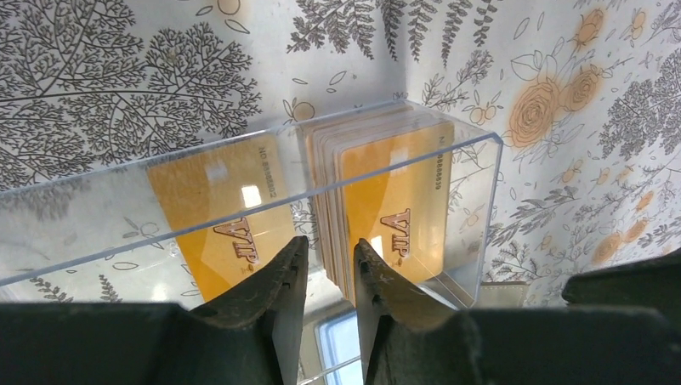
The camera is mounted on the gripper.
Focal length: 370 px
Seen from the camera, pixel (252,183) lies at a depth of 166 mm.
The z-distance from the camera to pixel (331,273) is 190 mm.
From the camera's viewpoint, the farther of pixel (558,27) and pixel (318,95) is pixel (558,27).
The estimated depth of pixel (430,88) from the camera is 189 mm.
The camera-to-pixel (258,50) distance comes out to 147 mm.
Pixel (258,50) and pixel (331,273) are 112 mm apart.
